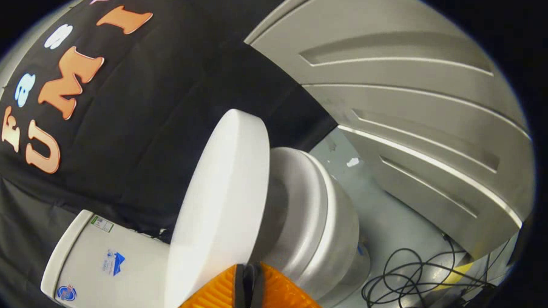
Prompt: Which one is closer to the lens, pixel (229, 297) or the white tank located at (108, 264), in this image? Answer in JSON.
Response: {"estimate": "pixel (229, 297)"}

Prompt: Which one is closer to the lens, the pale floor located at (386, 216) or pixel (340, 60), in this image? Answer in JSON.
Response: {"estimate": "pixel (340, 60)"}

Prompt: Which one is closer to the lens, pixel (297, 99) or pixel (257, 202), in this image? Answer in JSON.
Response: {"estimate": "pixel (257, 202)"}

Prompt: Which one is closer to the lens, pixel (224, 52) or pixel (129, 272), in this image? Answer in JSON.
Response: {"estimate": "pixel (129, 272)"}

Prompt: The pale floor located at (386, 216) to the white tank located at (108, 264), how far in cm? Answer in JSON.
Response: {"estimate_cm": 75.6}

Prompt: Distance from camera to pixel (159, 151): does it exceed 180 cm? Answer in JSON.
Response: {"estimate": false}

Prompt: How far is pixel (224, 52) to pixel (129, 272) in cm? Answer in JSON.
Response: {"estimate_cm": 112.5}

Prompt: Please give distance of pixel (159, 151) from pixel (257, 202). In cm, please. Answer in JSON.
Response: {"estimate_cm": 109.9}

